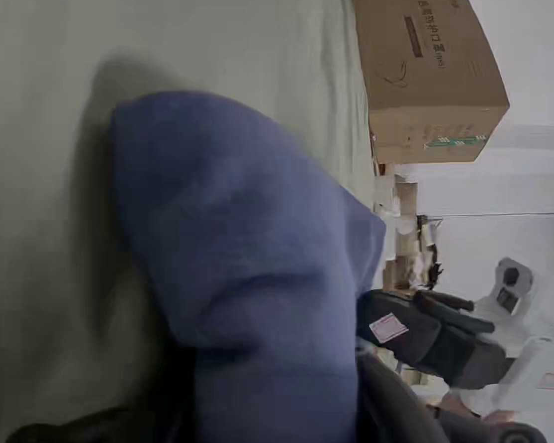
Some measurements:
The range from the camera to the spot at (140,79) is 6.6 centimetres.
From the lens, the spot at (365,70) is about 86.0 centimetres away.
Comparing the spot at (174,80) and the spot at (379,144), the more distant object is the spot at (379,144).
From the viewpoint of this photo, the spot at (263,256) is 6.9 centimetres away.
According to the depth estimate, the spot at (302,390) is 6.0 centimetres from the camera.
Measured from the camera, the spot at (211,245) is 6.5 centimetres away.
